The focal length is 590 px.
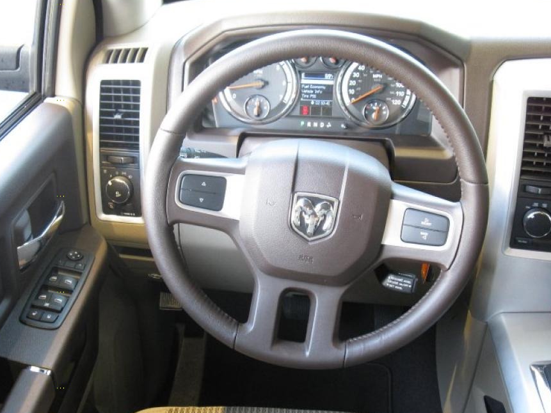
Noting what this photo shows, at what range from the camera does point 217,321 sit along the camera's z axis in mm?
1004

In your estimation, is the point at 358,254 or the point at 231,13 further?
the point at 231,13

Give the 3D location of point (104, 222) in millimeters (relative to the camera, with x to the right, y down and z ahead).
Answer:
(-397, 36, 1369)

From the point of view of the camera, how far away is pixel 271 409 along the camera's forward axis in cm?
116

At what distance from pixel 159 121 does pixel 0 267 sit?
441mm

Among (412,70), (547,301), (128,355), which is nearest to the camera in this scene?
(412,70)

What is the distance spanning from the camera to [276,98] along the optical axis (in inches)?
50.5

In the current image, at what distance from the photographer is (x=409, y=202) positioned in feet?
3.26

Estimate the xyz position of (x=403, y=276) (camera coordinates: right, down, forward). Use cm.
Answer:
(23, 13, 108)

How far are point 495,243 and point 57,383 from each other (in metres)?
0.89

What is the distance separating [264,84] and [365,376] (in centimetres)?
99

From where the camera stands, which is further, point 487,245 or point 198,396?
point 198,396

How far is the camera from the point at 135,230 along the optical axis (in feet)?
4.47

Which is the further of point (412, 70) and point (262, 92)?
point (262, 92)

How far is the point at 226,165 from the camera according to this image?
3.38 ft

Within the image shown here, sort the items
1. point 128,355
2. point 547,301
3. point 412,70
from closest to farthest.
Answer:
1. point 412,70
2. point 547,301
3. point 128,355

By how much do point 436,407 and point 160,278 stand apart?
2.76 feet

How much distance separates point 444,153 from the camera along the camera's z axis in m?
1.25

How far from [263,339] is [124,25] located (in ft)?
2.68

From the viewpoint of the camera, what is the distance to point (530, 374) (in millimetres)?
1102

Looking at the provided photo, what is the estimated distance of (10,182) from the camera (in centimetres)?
105

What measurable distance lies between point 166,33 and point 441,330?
1.03 m

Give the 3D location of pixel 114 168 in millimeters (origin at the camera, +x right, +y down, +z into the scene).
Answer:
(-360, -85, 1318)
